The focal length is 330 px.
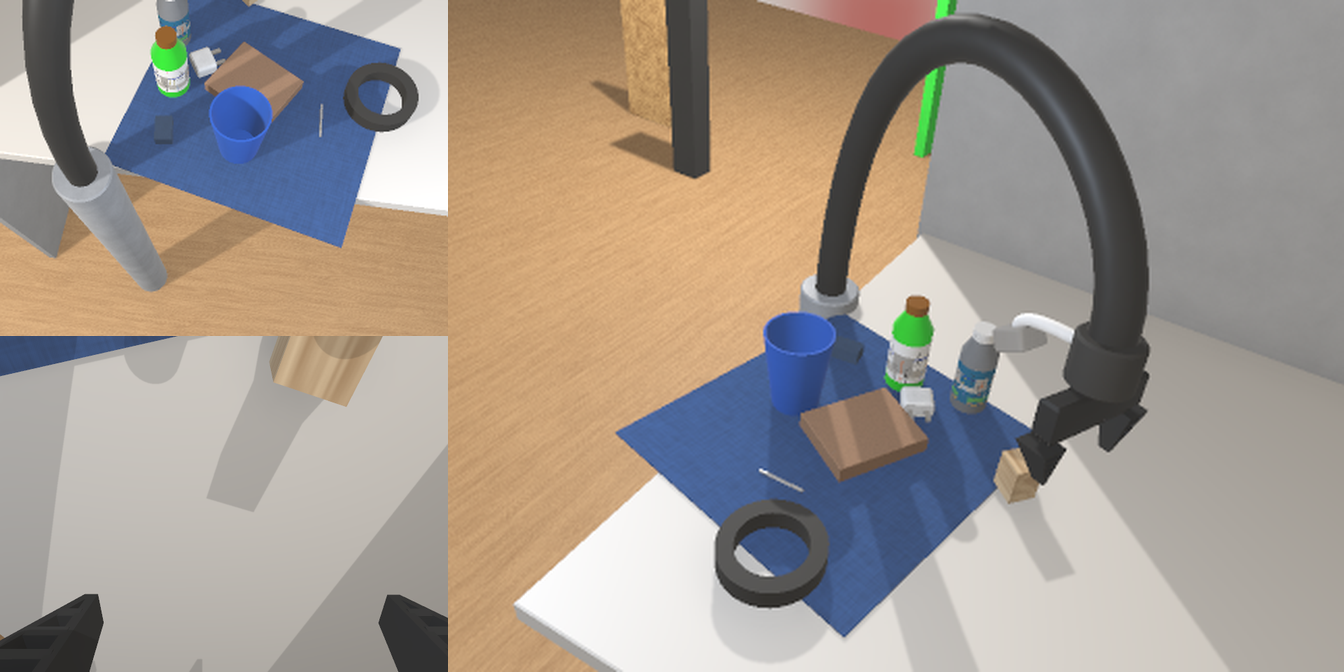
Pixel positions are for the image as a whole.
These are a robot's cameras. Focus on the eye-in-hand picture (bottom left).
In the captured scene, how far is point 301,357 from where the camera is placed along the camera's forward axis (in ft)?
0.46

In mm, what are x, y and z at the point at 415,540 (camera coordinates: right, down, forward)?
(146, 27, 251)

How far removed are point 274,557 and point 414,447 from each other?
129mm

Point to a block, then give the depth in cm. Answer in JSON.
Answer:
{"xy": [322, 364], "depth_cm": 14.2}

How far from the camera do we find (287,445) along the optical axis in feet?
0.71

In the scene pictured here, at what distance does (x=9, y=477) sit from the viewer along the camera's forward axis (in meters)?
0.25

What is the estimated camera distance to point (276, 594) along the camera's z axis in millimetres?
295

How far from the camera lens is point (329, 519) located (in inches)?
9.74

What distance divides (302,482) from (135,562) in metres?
0.16

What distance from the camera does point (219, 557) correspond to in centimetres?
27.6

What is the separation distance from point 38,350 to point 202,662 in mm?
323

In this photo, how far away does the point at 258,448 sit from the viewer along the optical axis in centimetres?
22.1

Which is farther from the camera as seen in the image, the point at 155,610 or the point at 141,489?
the point at 155,610

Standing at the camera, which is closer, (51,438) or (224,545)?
(51,438)

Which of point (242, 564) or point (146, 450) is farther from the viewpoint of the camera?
point (242, 564)

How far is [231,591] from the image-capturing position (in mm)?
298

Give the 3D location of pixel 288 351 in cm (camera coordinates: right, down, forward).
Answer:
(2.7, -6.5, 14.0)

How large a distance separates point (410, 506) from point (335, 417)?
0.295ft
